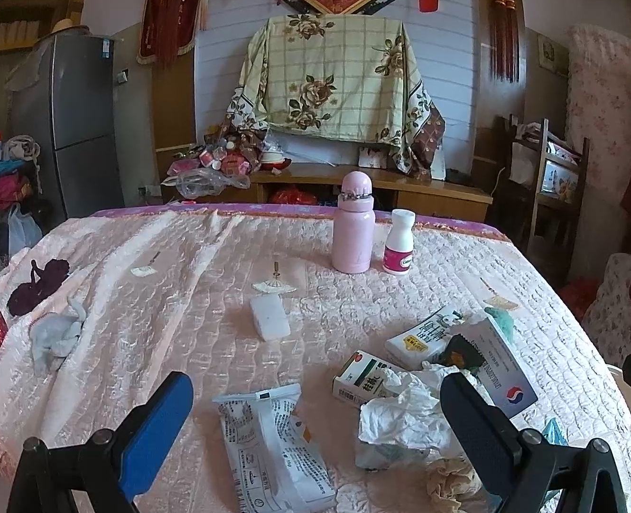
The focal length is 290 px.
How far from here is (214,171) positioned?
139.8 centimetres

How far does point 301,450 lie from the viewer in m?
0.206

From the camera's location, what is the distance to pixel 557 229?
1245mm

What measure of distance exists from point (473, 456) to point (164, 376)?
0.323 meters

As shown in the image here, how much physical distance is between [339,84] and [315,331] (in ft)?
4.873

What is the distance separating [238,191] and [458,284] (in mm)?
1239

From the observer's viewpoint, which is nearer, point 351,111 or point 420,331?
point 420,331

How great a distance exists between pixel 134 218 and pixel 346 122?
120.6cm

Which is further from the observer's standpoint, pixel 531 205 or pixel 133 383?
pixel 531 205

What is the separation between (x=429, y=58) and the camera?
136.5cm

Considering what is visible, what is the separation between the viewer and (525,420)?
8.73 inches

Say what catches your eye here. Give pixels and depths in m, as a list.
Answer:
- white wrapper [275,449]: 0.187 m

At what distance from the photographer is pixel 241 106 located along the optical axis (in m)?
1.415

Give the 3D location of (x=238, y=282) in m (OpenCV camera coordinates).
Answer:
(-0.128, 0.041, 0.470)

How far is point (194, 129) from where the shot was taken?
1.686 m

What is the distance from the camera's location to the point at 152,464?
6.0 cm

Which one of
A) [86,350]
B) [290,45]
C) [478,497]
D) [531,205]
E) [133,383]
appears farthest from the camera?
[290,45]

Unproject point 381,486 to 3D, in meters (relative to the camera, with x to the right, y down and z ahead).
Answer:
(0.056, 0.189, 0.182)
